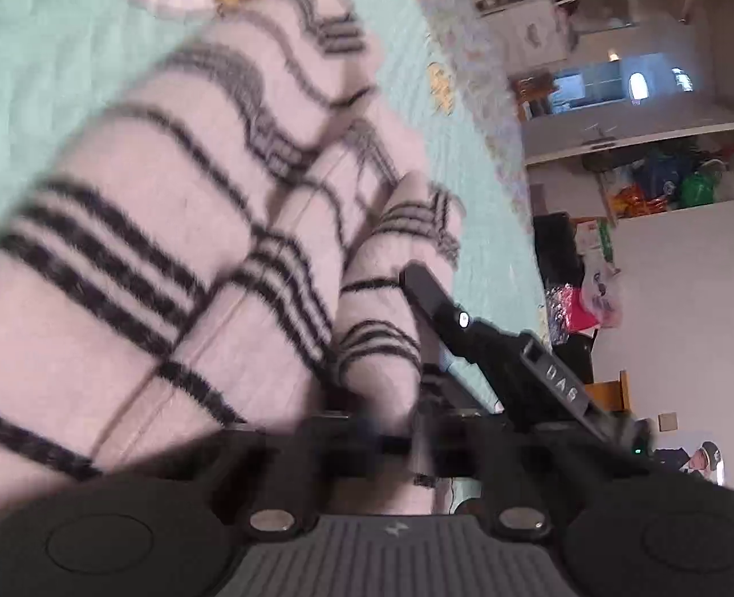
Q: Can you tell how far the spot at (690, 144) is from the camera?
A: 1.97 meters.
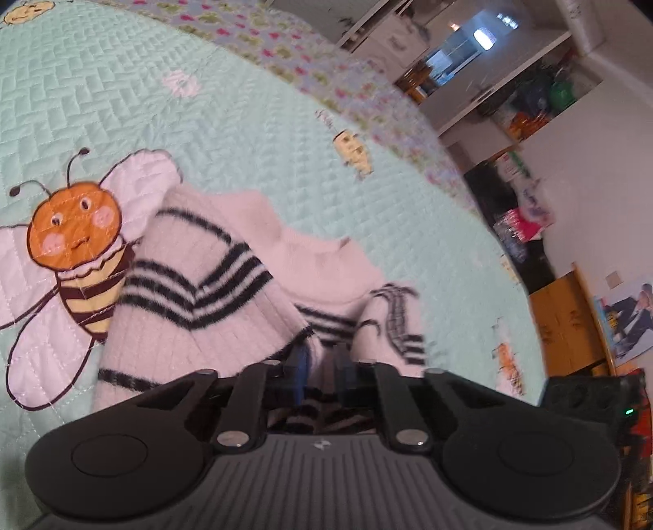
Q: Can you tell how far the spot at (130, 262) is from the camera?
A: 0.14 meters.
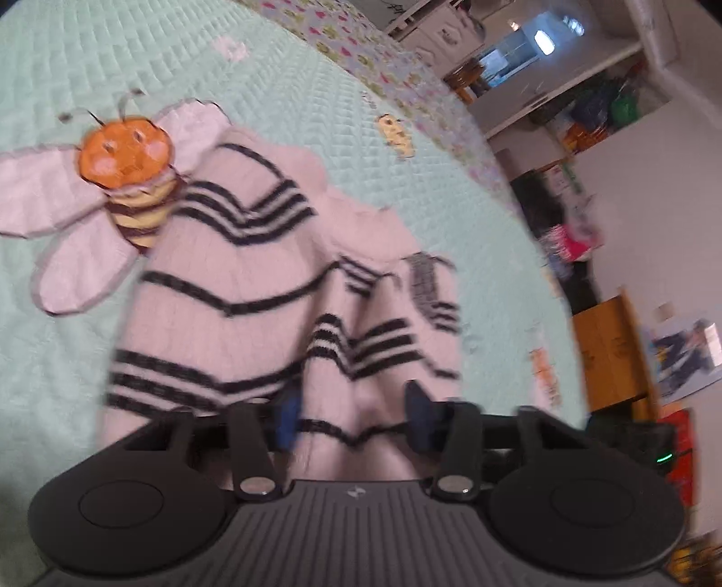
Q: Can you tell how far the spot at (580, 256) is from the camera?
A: 1.51 meters.
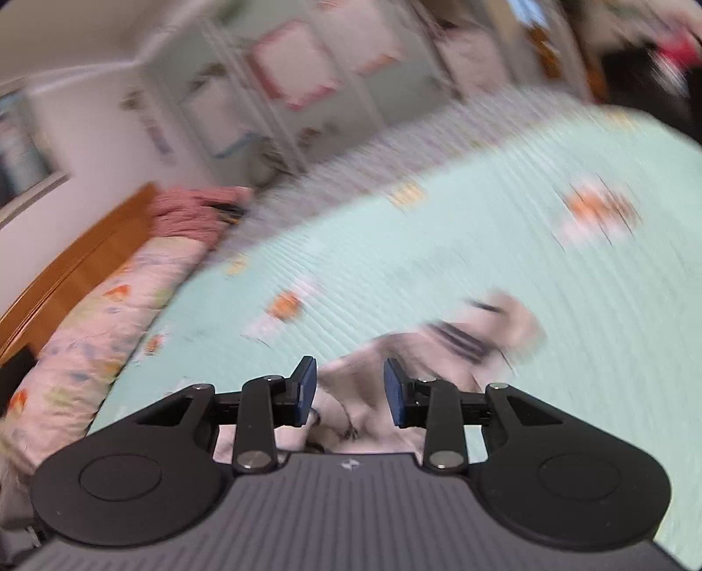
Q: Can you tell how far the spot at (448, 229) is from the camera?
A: 0.54 meters.
